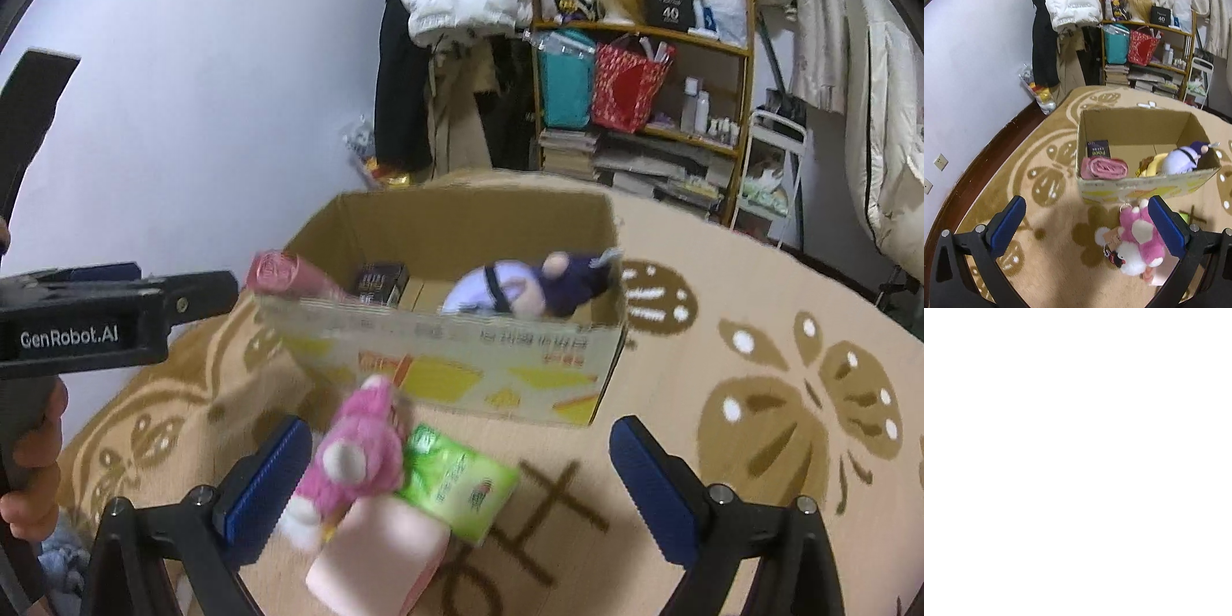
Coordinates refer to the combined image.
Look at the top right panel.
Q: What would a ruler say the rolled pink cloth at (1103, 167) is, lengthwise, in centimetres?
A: 5 cm.
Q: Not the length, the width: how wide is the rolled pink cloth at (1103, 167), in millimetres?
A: 26 mm.
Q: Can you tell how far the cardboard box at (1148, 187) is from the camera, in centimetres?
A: 20 cm.
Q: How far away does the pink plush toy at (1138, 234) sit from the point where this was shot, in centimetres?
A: 18 cm.
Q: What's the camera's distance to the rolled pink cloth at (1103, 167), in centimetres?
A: 17 cm.
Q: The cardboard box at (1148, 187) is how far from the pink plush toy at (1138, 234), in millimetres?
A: 72 mm.
